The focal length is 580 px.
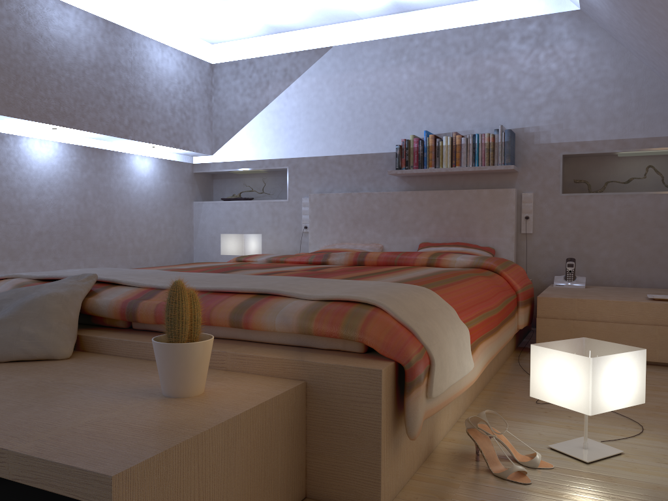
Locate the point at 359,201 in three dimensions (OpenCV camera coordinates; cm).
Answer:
(20, -39, 458)

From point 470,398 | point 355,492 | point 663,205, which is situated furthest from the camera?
point 663,205

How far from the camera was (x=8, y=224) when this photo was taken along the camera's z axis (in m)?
3.76

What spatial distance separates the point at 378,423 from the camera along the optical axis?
1.41m

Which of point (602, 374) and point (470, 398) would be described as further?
point (470, 398)

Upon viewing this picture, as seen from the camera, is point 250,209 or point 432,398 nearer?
point 432,398

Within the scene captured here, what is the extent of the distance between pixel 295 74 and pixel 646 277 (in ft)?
10.2

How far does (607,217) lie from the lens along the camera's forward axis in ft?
12.8

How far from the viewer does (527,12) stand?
4.09 m

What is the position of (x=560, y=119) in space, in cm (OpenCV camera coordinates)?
(158, -91, 402)

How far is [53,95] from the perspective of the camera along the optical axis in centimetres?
380

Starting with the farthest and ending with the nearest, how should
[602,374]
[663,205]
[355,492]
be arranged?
[663,205], [602,374], [355,492]

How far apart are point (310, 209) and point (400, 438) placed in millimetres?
3368

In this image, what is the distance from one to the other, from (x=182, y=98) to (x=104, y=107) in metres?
0.88

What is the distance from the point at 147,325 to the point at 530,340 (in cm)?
258

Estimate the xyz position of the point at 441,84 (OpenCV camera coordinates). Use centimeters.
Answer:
(81, -126, 438)

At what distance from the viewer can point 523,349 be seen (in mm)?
3373

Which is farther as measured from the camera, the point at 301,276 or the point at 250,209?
the point at 250,209

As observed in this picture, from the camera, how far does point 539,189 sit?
13.4 feet

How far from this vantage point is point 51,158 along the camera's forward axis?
4.05m

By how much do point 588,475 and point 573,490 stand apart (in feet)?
0.40

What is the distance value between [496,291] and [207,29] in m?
3.51

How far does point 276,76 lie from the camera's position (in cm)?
500
